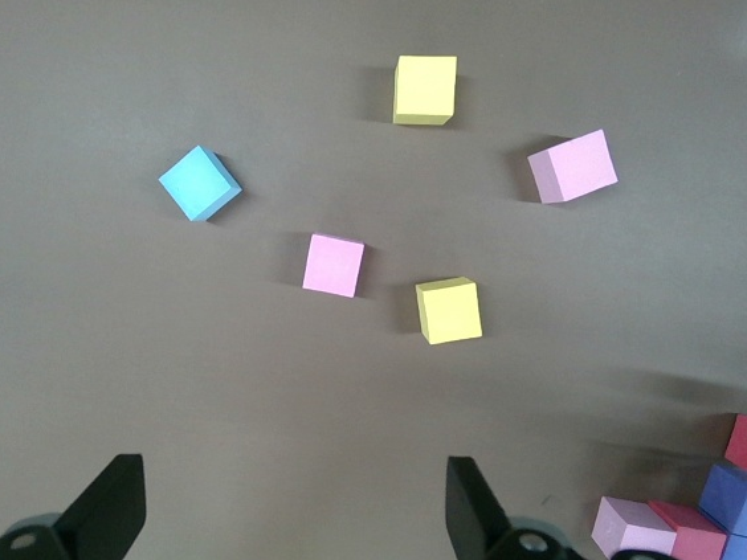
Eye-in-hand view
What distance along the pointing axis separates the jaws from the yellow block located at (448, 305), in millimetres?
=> 420 millimetres
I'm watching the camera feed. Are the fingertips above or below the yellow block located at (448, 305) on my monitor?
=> below
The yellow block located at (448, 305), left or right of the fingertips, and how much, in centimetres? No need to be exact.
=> right: 15 centimetres
